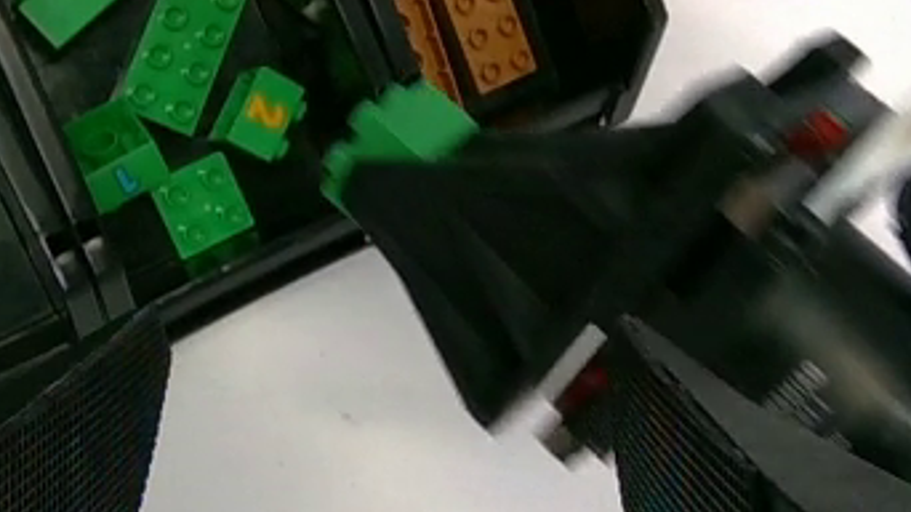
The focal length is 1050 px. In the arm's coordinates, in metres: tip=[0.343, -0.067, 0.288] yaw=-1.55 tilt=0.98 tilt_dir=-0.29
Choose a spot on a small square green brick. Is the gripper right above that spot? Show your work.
Small square green brick: pixel (121, 164)
Where the gripper would land: (106, 266)
Error right in the picture ≈ 0.000 m
Error up in the picture ≈ 0.037 m
Picture right, in the arm's axes = (cos(yaw), sin(yaw)) = (cos(-1.55), sin(-1.55)) = (0.021, -1.000)
Picture up, in the arm's axes = (-sin(yaw), cos(yaw)) = (1.000, 0.021)
Move = error right · picture right + error up · picture up = 0.000 · (0.021, -1.000) + 0.037 · (1.000, 0.021) = (0.037, 0.001) m
Target = tip + move = (0.343, -0.067) + (0.037, 0.001) = (0.380, -0.066) m
Length of the move = √(0.037² + 0.001²) = 0.037 m
Lined up (within 0.02 m)? 0.037 ≥ 0.02, so no
